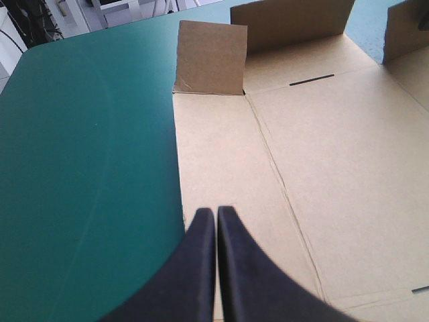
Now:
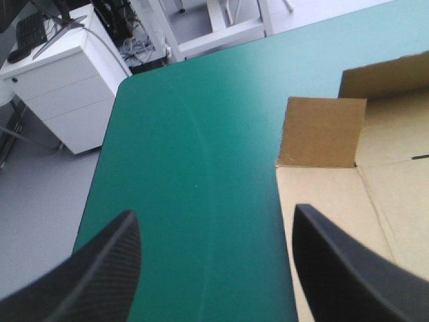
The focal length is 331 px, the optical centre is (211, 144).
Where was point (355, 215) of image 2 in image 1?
[241, 127]
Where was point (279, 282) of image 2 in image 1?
[171, 184]
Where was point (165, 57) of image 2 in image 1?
hidden
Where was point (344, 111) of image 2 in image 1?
[230, 36]
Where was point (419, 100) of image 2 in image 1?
[298, 48]
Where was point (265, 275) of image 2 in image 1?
[159, 181]
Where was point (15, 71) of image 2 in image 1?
out of view
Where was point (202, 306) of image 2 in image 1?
[93, 214]
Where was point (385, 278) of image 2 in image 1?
on the gripper
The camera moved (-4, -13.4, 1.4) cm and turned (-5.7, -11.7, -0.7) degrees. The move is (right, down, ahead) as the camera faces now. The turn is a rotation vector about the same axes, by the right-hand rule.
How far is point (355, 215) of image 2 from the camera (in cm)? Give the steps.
Match in image 1: (241, 127)
Lens distortion: small
With the camera's turn undone = (241, 127) rotated by (5.7, 11.7, 0.7) degrees = (313, 93)
Shift in y = 93 − 215 = -122 px
Pixels from centre = 93 − 144 = -51 px
Depth = (focal length × move down − pixels from centre × move ahead) / shift = (331 × (-13.4) − (-51) × 1.4) / (-122) = (-4435.4 − (-71.4)) / (-122) = -4364 / (-122) = 35.8 cm
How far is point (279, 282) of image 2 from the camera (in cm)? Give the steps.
Match in image 1: (171, 184)
Lens distortion: small
With the camera's turn undone = (171, 184) rotated by (5.7, 11.7, 0.7) degrees = (239, 151)
Shift in y = 151 − 282 = -131 px
Pixels from centre = 151 − 144 = 7 px
Depth = (focal length × move down − pixels from centre × move ahead) / shift = (331 × (-13.4) − 7 × 1.4) / (-131) = (-4435.4 − 9.8) / (-131) = -4445.2 / (-131) = 33.9 cm
